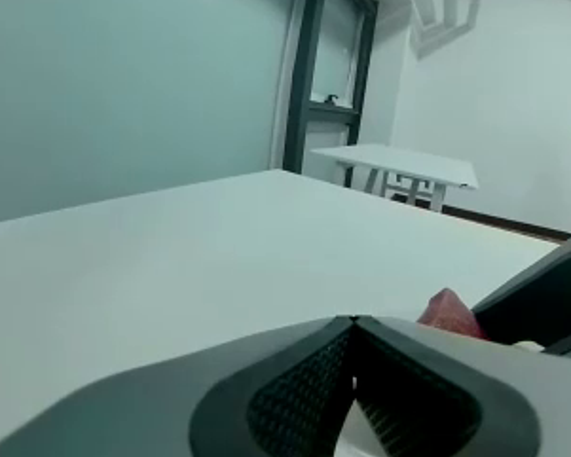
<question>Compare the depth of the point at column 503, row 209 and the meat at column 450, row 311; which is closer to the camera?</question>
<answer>The meat at column 450, row 311</answer>
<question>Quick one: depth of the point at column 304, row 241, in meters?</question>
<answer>0.333m</answer>
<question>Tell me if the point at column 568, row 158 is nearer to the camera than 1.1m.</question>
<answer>No</answer>
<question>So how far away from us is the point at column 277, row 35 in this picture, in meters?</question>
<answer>1.073m</answer>
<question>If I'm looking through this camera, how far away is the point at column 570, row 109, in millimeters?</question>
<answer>1755mm</answer>
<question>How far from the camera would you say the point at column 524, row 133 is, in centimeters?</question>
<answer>209.5cm</answer>
